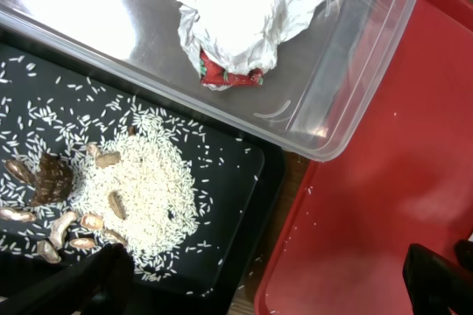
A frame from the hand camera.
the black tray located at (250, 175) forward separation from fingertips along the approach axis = 18 centimeters
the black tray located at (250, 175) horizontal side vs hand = left
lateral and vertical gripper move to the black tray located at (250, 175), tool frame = 2 centimeters to the left / 7 centimeters down
